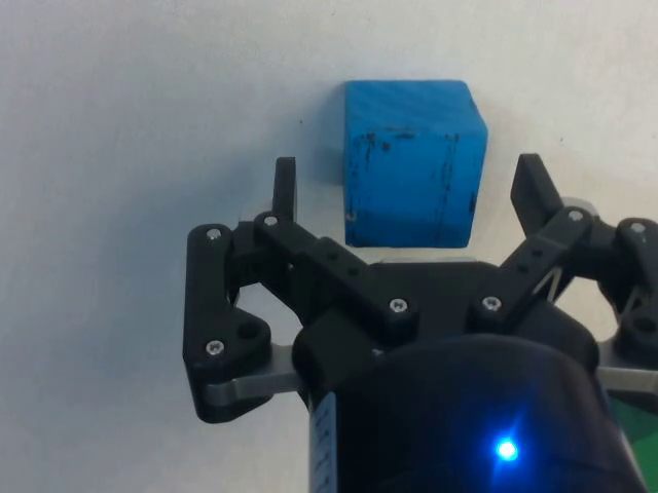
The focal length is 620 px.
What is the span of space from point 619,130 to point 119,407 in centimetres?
30.3

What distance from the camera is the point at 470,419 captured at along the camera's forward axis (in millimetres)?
106

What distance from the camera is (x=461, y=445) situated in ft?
0.336

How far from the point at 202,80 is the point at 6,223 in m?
0.121

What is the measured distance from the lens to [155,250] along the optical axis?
0.305 m

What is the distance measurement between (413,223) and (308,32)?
8.6 centimetres

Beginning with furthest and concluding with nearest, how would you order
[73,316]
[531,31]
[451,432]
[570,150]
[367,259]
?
[73,316]
[367,259]
[570,150]
[531,31]
[451,432]

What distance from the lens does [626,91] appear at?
262mm

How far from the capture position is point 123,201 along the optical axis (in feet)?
0.948

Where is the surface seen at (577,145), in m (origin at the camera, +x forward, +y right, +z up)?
(0.275, 0.108, 0.049)

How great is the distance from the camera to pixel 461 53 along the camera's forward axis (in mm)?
251

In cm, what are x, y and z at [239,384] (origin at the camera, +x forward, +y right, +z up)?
(14.4, -2.1, -2.9)

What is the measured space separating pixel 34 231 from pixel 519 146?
0.745 feet

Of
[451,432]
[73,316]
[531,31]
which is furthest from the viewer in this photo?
[73,316]

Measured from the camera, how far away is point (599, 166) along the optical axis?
282 millimetres

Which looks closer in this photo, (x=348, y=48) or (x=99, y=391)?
(x=348, y=48)

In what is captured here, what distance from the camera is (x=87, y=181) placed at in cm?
28.3

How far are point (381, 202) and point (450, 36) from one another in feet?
0.245

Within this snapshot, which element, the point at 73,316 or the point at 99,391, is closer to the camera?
the point at 73,316

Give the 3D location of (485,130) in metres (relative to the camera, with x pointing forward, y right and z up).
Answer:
(0.214, 0.053, 0.043)

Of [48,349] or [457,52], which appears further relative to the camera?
[48,349]

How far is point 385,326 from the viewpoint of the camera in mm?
133

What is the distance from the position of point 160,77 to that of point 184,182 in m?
0.048
